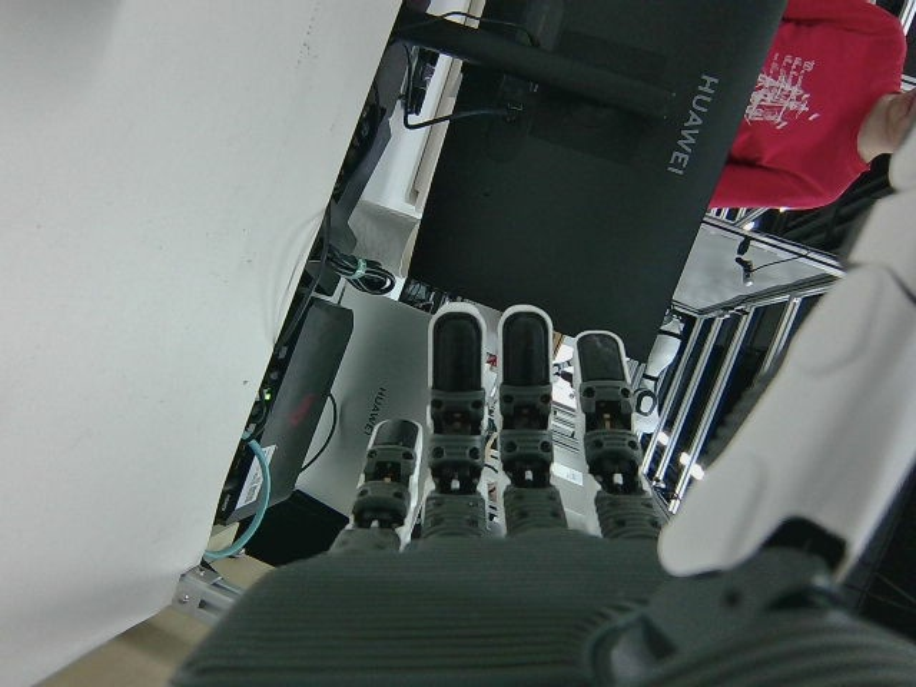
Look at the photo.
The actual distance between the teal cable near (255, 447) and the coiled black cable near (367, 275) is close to 225 mm.
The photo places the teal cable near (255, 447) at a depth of 694 mm.
